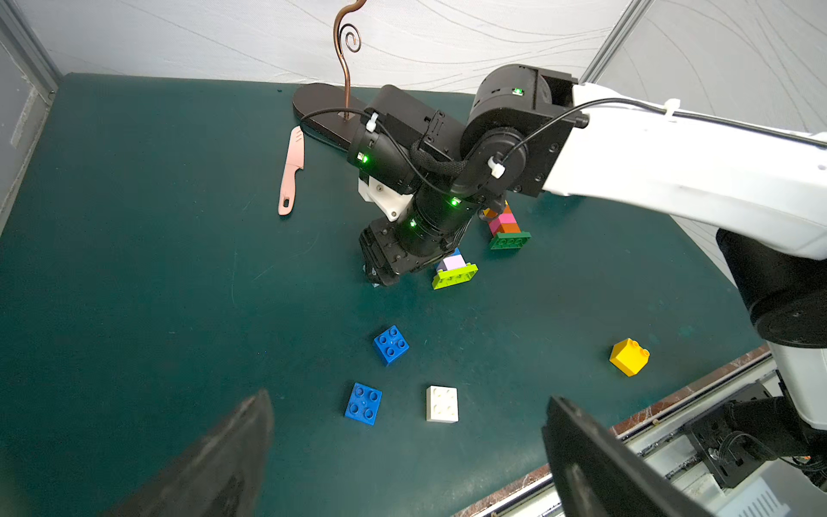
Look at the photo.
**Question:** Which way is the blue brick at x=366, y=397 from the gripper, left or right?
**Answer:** left

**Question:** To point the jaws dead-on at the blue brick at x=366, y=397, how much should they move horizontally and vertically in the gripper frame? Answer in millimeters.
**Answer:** left by 46 mm and down by 186 mm

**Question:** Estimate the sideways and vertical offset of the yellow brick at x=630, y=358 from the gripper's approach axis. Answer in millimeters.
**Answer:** right by 310 mm and down by 220 mm

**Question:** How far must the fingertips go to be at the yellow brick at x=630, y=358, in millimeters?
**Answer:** 447 mm

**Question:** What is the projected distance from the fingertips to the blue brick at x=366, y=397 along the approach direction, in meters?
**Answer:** 0.151 m

